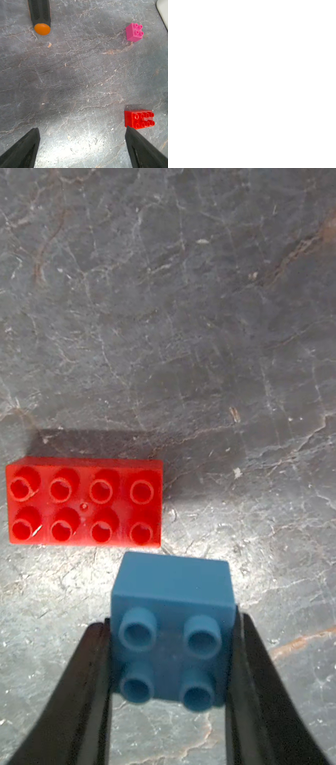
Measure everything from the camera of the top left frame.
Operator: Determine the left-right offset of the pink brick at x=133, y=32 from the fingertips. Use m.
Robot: right by 0.122
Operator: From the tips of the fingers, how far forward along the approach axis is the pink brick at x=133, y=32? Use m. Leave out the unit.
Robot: 0.178
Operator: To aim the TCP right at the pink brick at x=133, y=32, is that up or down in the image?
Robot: up
